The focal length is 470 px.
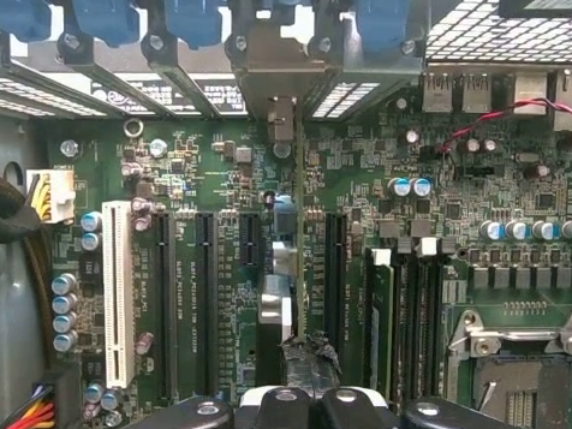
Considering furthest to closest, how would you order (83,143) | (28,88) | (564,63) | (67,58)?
(83,143)
(564,63)
(28,88)
(67,58)

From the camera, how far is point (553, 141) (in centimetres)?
22.8

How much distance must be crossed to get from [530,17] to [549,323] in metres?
0.18

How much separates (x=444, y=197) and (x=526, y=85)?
0.199 feet

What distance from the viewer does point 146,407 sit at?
0.23 metres

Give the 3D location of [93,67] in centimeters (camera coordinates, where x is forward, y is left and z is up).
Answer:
(11.9, 4.9, 3.7)

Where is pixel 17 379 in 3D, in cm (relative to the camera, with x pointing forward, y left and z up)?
(20.7, 11.9, -7.3)

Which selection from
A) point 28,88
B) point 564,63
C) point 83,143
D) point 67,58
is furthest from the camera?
point 83,143

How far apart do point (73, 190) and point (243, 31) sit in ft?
0.47

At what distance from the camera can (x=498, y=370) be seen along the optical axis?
23.4 cm

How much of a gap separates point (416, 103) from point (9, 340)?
0.21 m

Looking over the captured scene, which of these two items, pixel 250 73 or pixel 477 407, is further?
pixel 477 407

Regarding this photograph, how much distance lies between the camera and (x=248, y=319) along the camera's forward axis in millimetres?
231

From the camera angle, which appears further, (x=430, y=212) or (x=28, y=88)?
(x=430, y=212)

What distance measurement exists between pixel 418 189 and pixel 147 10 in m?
0.15

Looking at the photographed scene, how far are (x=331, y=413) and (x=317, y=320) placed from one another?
131 mm

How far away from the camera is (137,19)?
4.23 inches

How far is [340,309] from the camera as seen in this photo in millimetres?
228

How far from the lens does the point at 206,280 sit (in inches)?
8.93

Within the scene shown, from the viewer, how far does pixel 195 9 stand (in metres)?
0.10

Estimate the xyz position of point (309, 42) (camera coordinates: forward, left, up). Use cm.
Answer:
(11.5, -0.6, 4.2)

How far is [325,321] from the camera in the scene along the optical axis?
9.06 inches

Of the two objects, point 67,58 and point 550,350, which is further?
point 550,350
